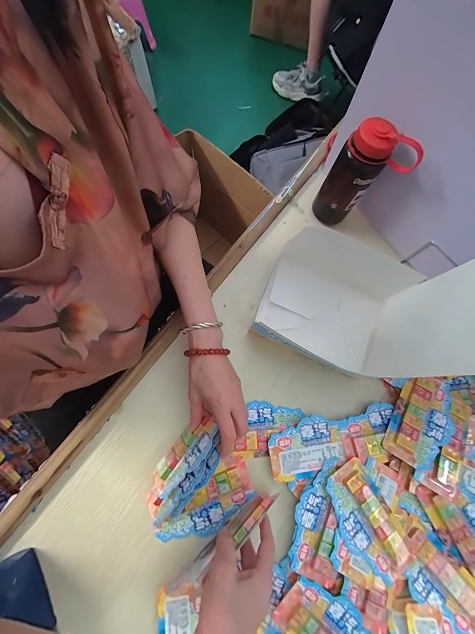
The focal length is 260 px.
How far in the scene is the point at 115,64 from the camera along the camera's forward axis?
185 millimetres

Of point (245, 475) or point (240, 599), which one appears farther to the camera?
point (245, 475)

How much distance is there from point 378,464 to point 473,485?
13.5cm

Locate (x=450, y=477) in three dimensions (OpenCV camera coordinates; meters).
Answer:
(0.299, 0.225, 0.366)

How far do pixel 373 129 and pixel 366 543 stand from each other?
549 millimetres

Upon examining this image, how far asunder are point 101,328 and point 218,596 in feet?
0.89

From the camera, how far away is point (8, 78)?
13.8 cm

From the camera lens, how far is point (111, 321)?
0.911ft

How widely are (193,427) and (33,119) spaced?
34.6cm

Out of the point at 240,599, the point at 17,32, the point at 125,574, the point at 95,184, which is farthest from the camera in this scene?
the point at 125,574

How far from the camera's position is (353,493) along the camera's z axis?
1.176 feet

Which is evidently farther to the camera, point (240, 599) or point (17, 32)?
point (240, 599)

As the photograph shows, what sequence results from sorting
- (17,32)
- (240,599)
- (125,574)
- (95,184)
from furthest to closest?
1. (125,574)
2. (240,599)
3. (95,184)
4. (17,32)

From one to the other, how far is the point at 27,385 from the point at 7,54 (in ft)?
0.84

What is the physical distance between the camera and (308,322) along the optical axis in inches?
17.28

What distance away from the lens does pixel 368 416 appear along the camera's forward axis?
403 millimetres

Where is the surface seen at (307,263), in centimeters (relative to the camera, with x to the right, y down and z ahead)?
(11.7, -8.9, 43.6)

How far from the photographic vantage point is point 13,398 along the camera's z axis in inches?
9.99

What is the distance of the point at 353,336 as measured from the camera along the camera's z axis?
41.5cm

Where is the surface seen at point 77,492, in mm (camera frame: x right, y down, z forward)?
(-226, 248, 368)

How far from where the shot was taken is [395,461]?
0.38 m

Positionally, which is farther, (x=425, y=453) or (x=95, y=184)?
(x=425, y=453)

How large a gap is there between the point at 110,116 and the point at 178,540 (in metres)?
0.48
